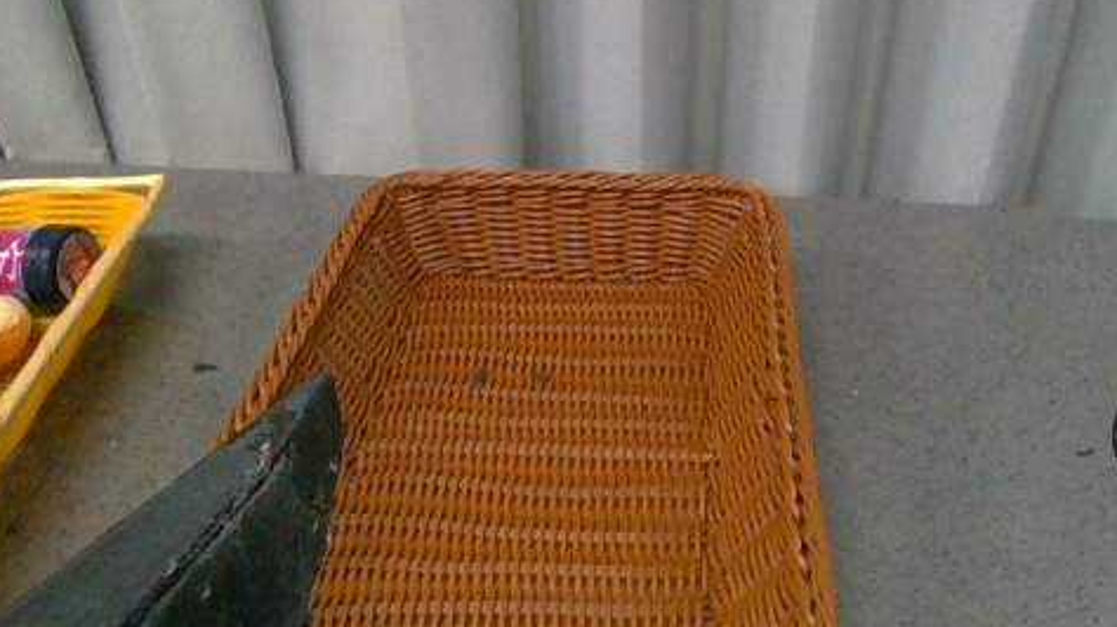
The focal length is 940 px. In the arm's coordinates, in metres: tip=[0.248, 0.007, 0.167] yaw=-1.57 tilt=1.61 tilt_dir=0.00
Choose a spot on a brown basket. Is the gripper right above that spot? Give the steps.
Brown basket: at (576, 538)
Going straight down, the gripper lands: below the picture
Error right in the picture ≈ -0.037 m
Error up in the picture ≈ 0.211 m
Picture right, in the arm's axes = (cos(yaw), sin(yaw)) = (cos(-1.57), sin(-1.57)) = (0.001, -1.000)
Picture up, in the arm's axes = (-sin(yaw), cos(yaw)) = (1.000, 0.001)
Move = error right × picture right + error up × picture up = -0.037 × (0.001, -1.000) + 0.211 × (1.000, 0.001) = (0.211, 0.037) m
Goal = tip + move = (0.248, 0.007) + (0.211, 0.037) = (0.459, 0.044) m
Distance to move = √(0.211² + 0.037²) = 0.214 m
Lined up (within 0.02 m)? 0.214 ≥ 0.02, so no
